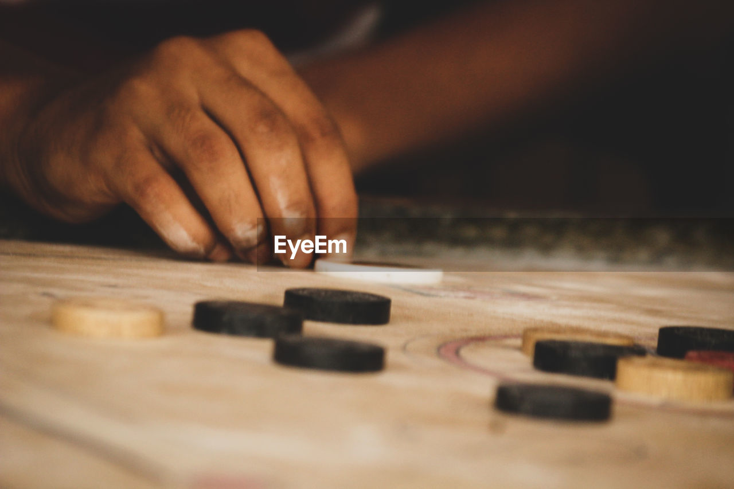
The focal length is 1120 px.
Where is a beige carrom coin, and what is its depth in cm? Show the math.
Pixel: (569, 336)
Endpoints: (523, 336), (633, 337)
Span in pixels = √((633 - 523)² + (337 - 336)²) = 110 px
True span ≈ 3.1 cm
Distance from the camera = focal length × true span / span in pixels = 1120 × 3.1 / 110 = 31.6 cm
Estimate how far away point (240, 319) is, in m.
0.30
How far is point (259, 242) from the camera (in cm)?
47.3
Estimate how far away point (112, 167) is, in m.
0.47
